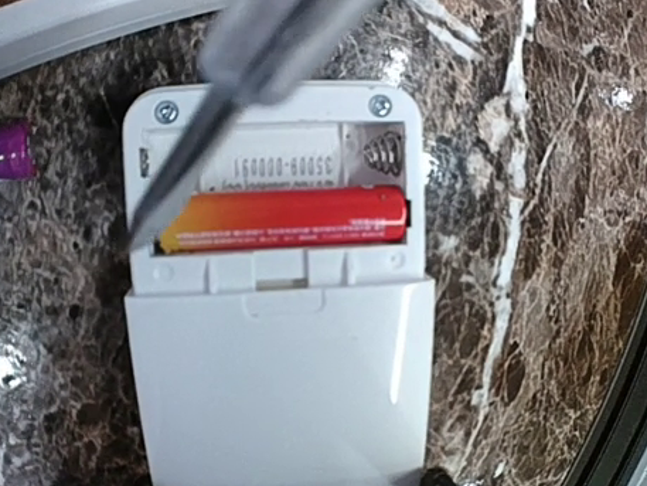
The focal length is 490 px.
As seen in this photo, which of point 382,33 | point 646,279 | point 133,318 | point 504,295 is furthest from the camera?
point 646,279

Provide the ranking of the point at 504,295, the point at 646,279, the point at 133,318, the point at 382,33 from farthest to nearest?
the point at 646,279
the point at 504,295
the point at 382,33
the point at 133,318

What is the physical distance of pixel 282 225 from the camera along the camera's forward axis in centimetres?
7.9

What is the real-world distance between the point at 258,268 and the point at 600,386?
14.1 cm

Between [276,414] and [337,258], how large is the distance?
0.029 m

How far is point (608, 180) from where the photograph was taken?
0.138m

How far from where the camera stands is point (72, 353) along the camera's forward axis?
0.283ft

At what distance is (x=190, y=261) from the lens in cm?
7.7

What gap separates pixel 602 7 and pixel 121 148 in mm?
153

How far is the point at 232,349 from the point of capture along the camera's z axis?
78mm

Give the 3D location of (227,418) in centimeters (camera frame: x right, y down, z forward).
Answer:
(-1.6, 3.1, 8.0)

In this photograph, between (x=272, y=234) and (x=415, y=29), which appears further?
(x=415, y=29)

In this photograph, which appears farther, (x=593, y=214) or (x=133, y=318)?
(x=593, y=214)

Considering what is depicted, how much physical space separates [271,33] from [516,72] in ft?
0.227

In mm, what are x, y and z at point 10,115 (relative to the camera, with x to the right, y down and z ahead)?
(-59, -24, 76)

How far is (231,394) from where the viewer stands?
0.079 m

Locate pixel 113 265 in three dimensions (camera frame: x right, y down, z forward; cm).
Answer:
(-4.0, 0.4, 8.8)

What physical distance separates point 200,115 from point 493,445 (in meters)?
0.123

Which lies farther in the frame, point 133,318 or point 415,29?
point 415,29

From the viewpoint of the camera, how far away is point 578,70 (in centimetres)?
12.8

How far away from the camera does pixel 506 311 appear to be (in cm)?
12.6

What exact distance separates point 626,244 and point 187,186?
14.5cm

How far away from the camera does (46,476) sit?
8.6 cm
